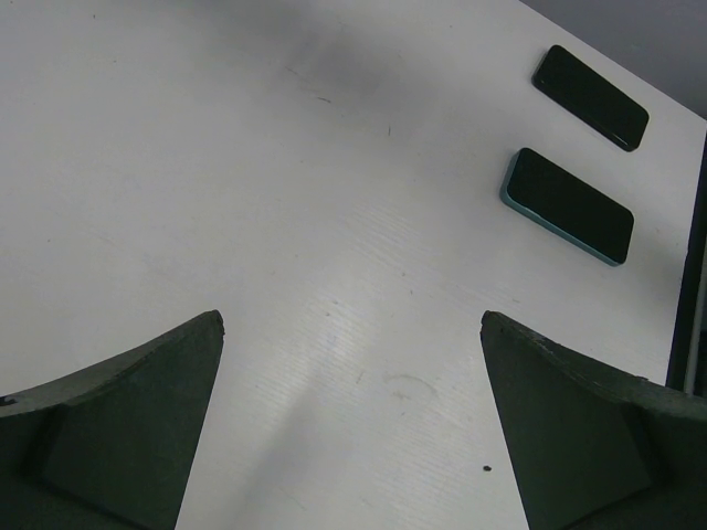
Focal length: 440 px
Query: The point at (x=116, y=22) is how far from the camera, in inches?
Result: 14.8 in
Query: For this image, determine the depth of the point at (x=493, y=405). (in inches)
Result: 13.9 in
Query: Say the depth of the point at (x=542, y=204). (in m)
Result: 0.423 m
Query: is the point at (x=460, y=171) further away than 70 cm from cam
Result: no
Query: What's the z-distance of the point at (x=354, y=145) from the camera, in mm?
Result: 399 mm
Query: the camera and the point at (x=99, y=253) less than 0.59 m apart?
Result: yes
